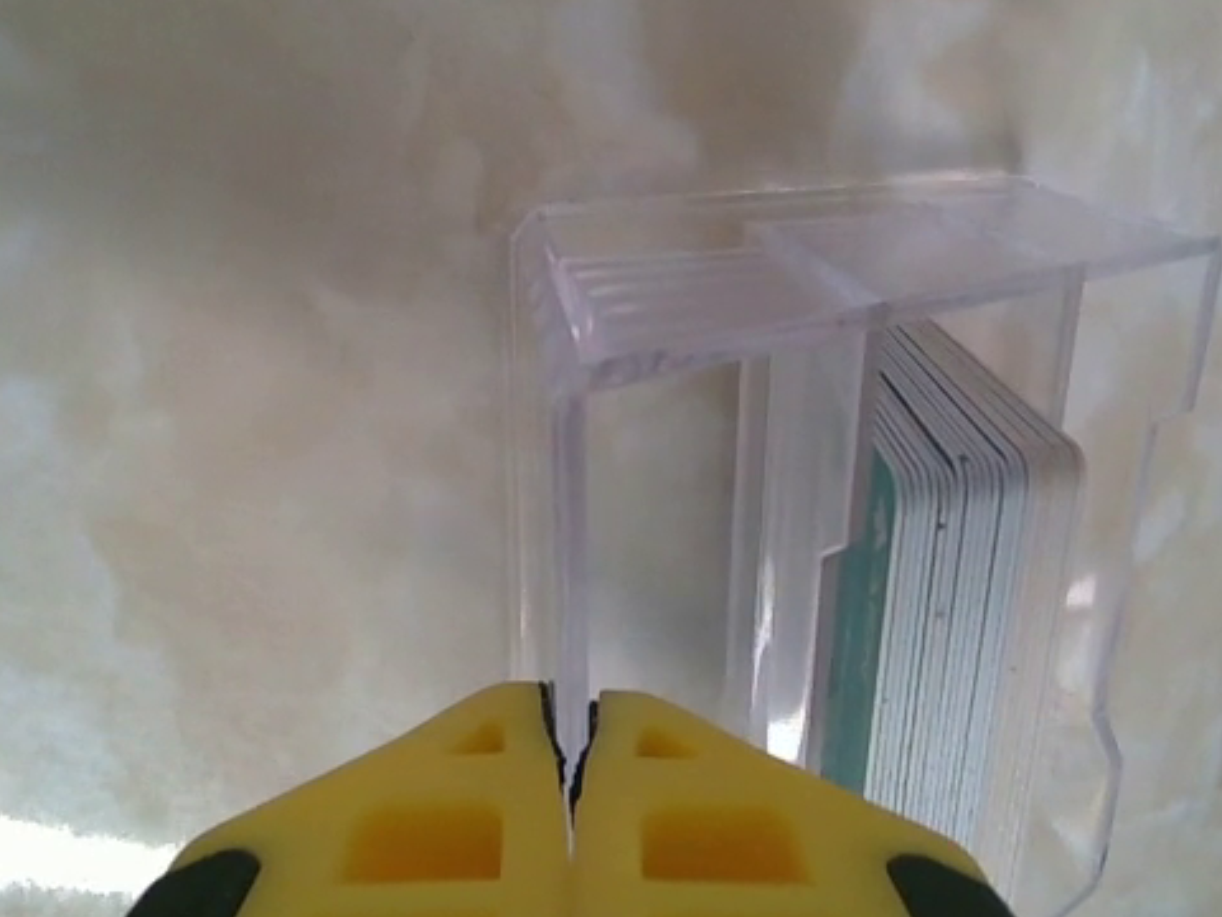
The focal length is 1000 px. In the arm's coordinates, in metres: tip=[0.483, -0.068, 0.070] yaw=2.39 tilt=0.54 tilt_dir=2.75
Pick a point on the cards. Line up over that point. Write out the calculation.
Cards: pixel (951, 575)
Where the gripper would land: (387, 539)
Gap right in the image ~ 0.062 m
Gap up in the image ~ -0.002 m
Image right, in the arm's axes = (cos(yaw), sin(yaw)) = (cos(2.39), sin(2.39)) = (-0.731, 0.683)
Image up, in the arm's axes = (-sin(yaw), cos(yaw)) = (-0.683, -0.731)
Move = gap right * image right + gap up * image up = 0.062 * (-0.731, 0.683) + (-0.002) * (-0.683, -0.731) = (-0.044, 0.044) m
Goal = tip + move = (0.483, -0.068) + (-0.044, 0.044) = (0.439, -0.024) m
Length of the move = sqrt((-0.044)**2 + 0.044**2) = 0.062 m
Lined up before the move (within 0.02 m)? 0.062 >= 0.02, so no
